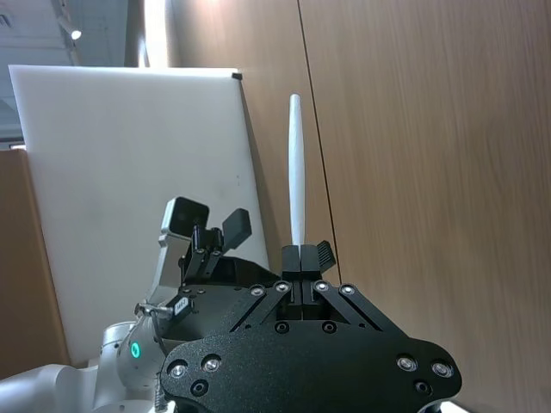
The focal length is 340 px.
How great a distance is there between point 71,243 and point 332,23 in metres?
0.771

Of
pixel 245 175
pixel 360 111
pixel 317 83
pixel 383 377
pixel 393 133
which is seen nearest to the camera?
pixel 383 377

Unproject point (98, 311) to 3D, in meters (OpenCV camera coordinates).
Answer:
(-0.454, 0.269, 0.853)

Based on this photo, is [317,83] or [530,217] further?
[317,83]

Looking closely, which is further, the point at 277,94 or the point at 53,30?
the point at 53,30

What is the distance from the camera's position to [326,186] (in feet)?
2.245

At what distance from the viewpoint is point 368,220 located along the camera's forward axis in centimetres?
58.3

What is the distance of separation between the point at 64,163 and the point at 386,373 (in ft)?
3.026

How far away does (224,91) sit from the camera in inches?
38.89

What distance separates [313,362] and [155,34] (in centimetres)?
245.1

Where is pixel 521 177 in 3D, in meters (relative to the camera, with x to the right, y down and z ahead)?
(0.257, -0.030, 0.353)

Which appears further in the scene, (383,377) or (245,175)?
(245,175)

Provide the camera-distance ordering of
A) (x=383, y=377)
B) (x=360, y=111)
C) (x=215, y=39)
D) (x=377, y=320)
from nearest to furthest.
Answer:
(x=383, y=377) < (x=377, y=320) < (x=360, y=111) < (x=215, y=39)

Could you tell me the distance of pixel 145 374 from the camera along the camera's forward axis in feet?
1.041

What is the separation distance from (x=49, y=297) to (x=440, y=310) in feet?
2.775

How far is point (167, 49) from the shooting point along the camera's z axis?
6.078 feet

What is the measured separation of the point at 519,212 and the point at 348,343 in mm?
344

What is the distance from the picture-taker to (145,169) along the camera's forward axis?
90.0cm

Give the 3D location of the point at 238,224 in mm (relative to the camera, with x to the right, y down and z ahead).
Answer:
(-25, 12, 221)

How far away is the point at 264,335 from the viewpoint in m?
0.117

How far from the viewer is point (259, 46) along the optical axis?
2.793 ft

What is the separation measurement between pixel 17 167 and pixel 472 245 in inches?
36.60

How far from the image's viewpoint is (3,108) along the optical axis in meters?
3.297
